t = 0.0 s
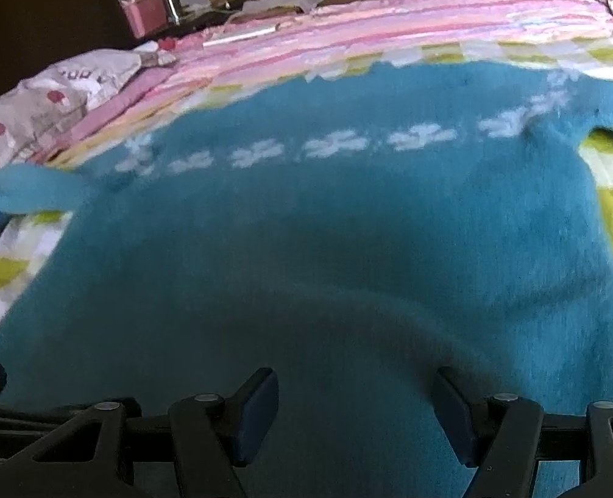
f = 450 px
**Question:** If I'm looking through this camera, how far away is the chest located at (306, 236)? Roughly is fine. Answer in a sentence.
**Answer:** Relative to the camera, the chest located at (306, 236) sits at a depth of 279mm.

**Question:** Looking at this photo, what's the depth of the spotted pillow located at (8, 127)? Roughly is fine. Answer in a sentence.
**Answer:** Relative to the camera, the spotted pillow located at (8, 127) sits at a depth of 636mm.

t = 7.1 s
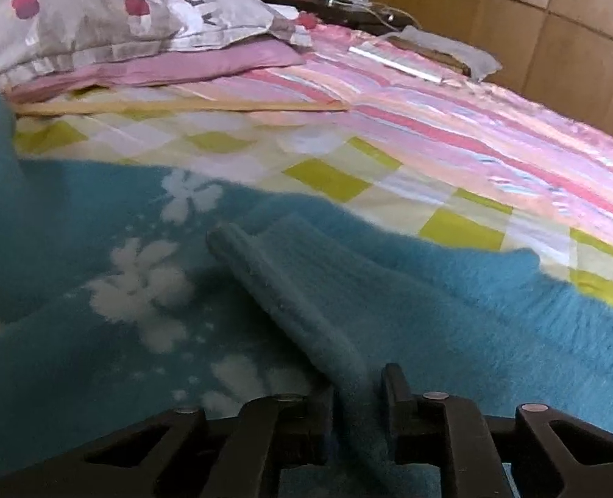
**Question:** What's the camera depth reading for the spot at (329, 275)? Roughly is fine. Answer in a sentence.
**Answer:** From the viewpoint of this photo, the spot at (329, 275) is 182mm away.

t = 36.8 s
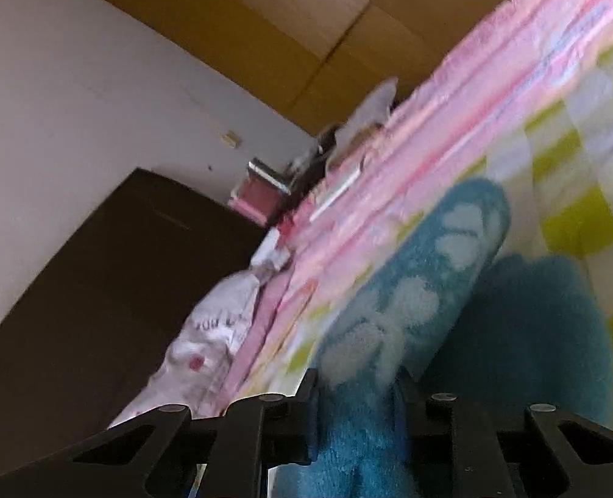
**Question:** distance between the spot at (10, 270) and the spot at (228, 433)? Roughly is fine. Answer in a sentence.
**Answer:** The straight-line distance between the spot at (10, 270) and the spot at (228, 433) is 1516mm.

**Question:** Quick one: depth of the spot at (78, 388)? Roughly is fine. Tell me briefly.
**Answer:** The spot at (78, 388) sits 1106mm from the camera.

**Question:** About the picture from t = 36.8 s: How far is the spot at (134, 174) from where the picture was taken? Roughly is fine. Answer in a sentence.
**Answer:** The estimated depth of the spot at (134, 174) from the camera is 1681mm.

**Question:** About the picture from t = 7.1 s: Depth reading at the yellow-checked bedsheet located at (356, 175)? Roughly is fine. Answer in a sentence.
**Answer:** The z-distance from the camera to the yellow-checked bedsheet located at (356, 175) is 366mm.

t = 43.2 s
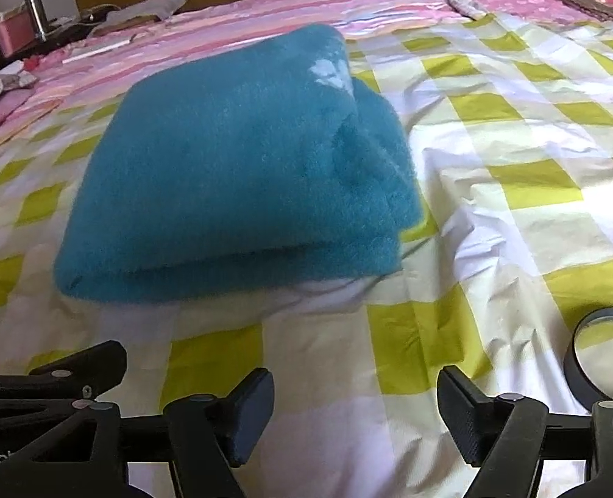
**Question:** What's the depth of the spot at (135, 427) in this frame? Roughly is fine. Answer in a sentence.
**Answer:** The distance between the lens and the spot at (135, 427) is 83mm.

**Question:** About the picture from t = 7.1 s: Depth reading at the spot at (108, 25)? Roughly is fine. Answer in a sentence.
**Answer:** The estimated depth of the spot at (108, 25) from the camera is 456mm.

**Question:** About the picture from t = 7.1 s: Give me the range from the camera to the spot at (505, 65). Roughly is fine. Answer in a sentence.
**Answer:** The distance from the camera to the spot at (505, 65) comes out to 1786mm.

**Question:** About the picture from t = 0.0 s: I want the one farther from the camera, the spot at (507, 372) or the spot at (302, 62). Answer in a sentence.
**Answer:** Between the spot at (507, 372) and the spot at (302, 62), the object deeper in the scene is the spot at (302, 62).

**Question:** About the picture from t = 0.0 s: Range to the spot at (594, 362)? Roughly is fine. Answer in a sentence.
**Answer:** In camera coordinates, the spot at (594, 362) has a depth of 151mm.

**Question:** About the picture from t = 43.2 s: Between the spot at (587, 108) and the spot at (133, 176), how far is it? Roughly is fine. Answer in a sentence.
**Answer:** A string stretched from the spot at (133, 176) to the spot at (587, 108) would measure 397mm.

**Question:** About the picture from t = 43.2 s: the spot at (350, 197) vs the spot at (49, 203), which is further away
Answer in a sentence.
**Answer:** Between the spot at (350, 197) and the spot at (49, 203), the object deeper in the scene is the spot at (49, 203).

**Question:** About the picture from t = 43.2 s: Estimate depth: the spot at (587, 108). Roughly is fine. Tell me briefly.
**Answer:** The depth of the spot at (587, 108) is 361mm.

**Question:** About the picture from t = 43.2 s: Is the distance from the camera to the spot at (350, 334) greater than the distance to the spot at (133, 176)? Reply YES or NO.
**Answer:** NO

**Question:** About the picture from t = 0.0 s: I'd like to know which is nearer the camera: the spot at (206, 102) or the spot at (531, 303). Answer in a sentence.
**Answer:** Between the spot at (206, 102) and the spot at (531, 303), the one that comes first in depth is the spot at (531, 303).

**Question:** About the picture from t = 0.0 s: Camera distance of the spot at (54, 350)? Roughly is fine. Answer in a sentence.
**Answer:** The photo places the spot at (54, 350) at a depth of 259mm.

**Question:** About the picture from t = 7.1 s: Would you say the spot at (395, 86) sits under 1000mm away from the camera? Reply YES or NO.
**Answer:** YES

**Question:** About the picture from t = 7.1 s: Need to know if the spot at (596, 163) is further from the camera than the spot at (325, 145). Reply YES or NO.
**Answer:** YES

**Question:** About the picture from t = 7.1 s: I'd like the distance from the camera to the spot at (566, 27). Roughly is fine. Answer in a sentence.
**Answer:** The camera sees the spot at (566, 27) at a depth of 1561mm.

